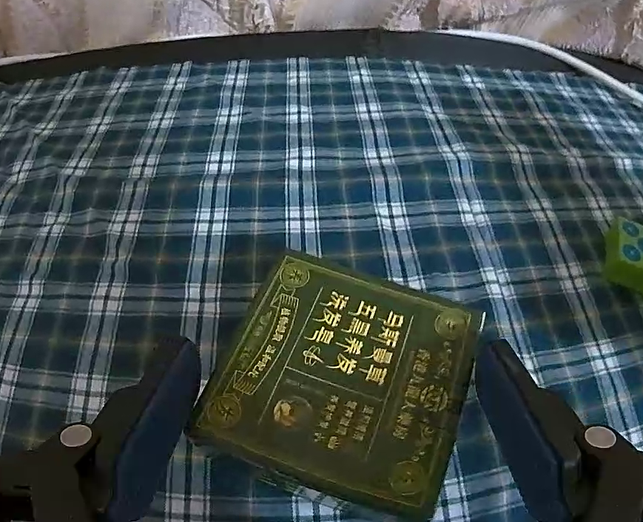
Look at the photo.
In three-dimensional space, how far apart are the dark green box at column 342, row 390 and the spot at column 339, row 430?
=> The distance is about 0.011 meters.
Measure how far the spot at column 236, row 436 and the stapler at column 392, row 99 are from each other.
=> I can't tell, because I don't see any stapler.
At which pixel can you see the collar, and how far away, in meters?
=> This photo doesn't show any collar.
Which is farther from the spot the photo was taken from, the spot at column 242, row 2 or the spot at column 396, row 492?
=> The spot at column 242, row 2 lies farther out.
